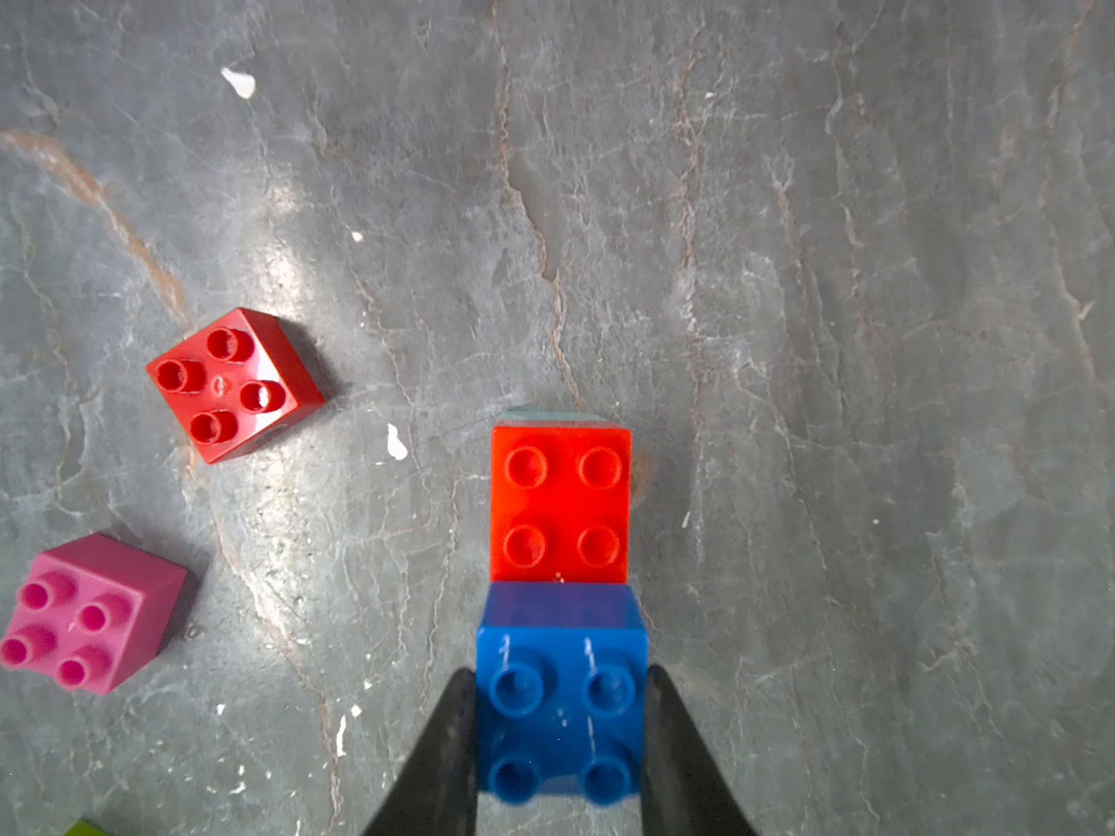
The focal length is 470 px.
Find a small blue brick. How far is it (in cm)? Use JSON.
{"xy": [564, 642], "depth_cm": 8.8}
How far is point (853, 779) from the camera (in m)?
0.179
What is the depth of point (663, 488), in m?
0.166
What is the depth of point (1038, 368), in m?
0.174
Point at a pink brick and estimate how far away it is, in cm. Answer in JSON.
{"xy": [99, 593], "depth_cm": 13.8}
